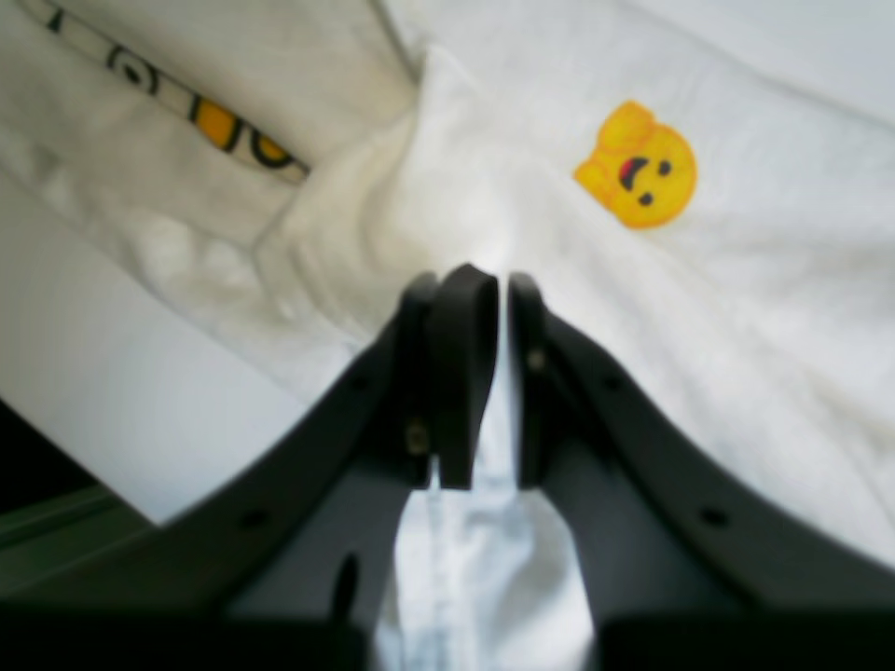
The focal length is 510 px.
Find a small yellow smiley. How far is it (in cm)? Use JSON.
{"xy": [637, 173], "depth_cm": 15.6}
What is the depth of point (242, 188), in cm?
17.5
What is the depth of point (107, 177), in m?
0.18
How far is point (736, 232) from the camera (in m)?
0.15
